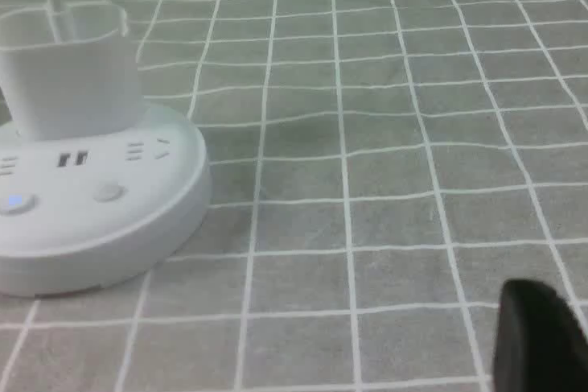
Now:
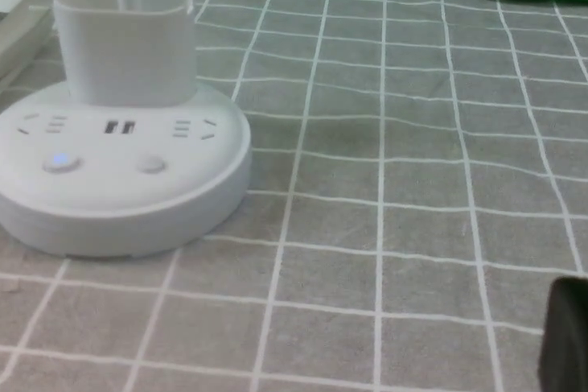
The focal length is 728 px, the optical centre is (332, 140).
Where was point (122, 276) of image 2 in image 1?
[93, 311]
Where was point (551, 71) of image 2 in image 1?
[503, 41]
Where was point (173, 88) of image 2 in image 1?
[123, 113]
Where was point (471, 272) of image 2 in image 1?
[442, 256]
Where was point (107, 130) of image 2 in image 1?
[60, 164]
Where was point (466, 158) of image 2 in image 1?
[427, 141]
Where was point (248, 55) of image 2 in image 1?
[201, 68]
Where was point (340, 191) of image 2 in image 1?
[305, 192]
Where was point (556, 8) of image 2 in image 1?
out of view
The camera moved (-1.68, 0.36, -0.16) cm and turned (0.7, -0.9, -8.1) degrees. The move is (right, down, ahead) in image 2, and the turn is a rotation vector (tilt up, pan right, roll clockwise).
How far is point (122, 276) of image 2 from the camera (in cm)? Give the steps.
Match in image 1: (93, 311)
Lens distortion: small
Corrected for the turn = (93, 311) rotated by (-0.7, 0.9, 8.1) degrees = (83, 285)
Disparity in x = 83 - 122 = -39 px
Pixels from centre = 83 - 332 = -249 px
Depth = (focal length · move right - pixels from centre · move ahead) / disparity = (728 · (-1.68) - (-249) · (-0.16)) / (-39) = (-1223.04 - 39.84) / (-39) = -1262.88 / (-39) = 32.4 cm
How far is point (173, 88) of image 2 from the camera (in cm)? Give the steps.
Match in image 1: (123, 113)
Lens distortion: small
Corrected for the turn = (123, 113) rotated by (-0.7, 0.9, 8.1) degrees = (141, 94)
Disparity in x = 141 - 173 = -32 px
Pixels from centre = 141 - 332 = -191 px
Depth = (focal length · move right - pixels from centre · move ahead) / disparity = (728 · (-1.68) - (-191) · (-0.16)) / (-32) = (-1223.04 - 30.56) / (-32) = -1253.6 / (-32) = 39.2 cm
